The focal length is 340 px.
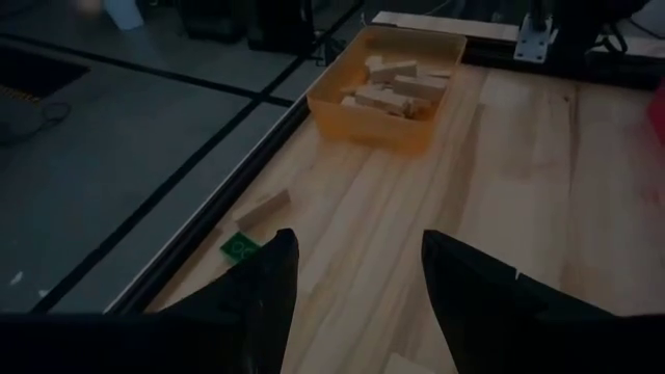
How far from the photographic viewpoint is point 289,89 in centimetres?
210.8

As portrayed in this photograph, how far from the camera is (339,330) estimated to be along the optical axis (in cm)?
32.7

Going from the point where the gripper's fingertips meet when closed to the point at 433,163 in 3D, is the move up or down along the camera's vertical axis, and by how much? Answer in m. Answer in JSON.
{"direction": "up", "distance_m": 0.056}

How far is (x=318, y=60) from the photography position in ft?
7.60

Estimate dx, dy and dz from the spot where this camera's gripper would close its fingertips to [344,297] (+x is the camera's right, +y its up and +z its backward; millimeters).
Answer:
(0, -92, -239)

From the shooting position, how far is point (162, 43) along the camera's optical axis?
2.70m

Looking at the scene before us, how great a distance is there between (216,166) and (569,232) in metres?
1.59

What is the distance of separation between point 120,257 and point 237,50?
174.6 cm

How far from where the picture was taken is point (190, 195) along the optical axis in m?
1.59

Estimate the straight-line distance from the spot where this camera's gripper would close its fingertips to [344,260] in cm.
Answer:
27.5

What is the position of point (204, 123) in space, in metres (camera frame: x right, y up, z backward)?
(-0.761, 0.391, -1.954)

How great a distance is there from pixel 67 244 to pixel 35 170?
0.66 metres

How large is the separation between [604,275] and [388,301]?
8.79 inches

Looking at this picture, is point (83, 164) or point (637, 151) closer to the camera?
point (637, 151)

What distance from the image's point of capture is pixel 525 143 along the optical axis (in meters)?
0.47

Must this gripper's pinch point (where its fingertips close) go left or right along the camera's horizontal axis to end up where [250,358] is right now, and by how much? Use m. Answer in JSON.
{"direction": "left", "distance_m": 0.025}

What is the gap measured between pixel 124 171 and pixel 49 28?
2.46 meters

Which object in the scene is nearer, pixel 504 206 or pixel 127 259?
pixel 504 206

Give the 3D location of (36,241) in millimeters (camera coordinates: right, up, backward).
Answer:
(-1335, -230, -1491)

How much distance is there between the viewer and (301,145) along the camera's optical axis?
511 mm

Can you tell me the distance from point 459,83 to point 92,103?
2.46 meters

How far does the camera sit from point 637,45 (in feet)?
1.99

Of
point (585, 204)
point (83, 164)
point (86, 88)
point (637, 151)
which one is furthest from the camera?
point (86, 88)

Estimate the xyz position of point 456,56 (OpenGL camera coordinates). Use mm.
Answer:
(214, 235, -588)

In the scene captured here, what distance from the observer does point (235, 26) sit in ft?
8.32

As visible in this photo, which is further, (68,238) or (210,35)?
(210,35)

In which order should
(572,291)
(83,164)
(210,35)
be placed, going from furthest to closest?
(210,35), (83,164), (572,291)
